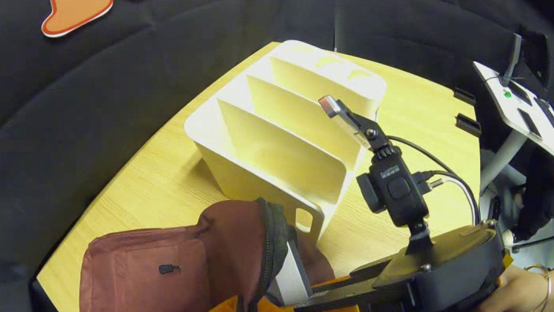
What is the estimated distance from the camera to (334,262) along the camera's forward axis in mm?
379

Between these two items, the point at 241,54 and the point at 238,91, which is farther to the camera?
the point at 241,54

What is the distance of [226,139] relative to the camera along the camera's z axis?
17.81 inches

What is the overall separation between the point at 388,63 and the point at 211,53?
3.580 feet

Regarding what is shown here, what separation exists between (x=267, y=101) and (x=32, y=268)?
0.669 m

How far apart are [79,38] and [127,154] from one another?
340mm

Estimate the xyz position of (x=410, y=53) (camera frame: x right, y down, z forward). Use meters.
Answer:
(0.741, -0.670, 1.138)

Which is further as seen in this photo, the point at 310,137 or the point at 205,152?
the point at 310,137

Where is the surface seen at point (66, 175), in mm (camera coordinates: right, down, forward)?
(-398, 20, 359)

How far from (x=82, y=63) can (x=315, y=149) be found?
0.409 meters

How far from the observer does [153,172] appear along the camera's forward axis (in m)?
0.525

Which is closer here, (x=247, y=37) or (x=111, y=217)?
(x=111, y=217)

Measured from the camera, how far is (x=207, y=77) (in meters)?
0.668

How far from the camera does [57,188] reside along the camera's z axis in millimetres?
346

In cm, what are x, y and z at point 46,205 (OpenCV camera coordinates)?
(-44.0, 8.3, 32.7)

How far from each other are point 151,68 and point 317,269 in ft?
1.735

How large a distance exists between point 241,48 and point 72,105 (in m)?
0.545

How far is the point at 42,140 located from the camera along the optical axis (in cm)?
28.2

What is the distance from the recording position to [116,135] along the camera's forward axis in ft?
1.494

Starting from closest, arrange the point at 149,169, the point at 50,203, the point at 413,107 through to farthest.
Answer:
the point at 50,203
the point at 149,169
the point at 413,107

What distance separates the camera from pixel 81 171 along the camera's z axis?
0.396 m

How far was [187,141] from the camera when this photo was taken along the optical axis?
0.582 meters

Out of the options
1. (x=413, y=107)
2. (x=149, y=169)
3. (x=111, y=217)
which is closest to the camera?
(x=111, y=217)
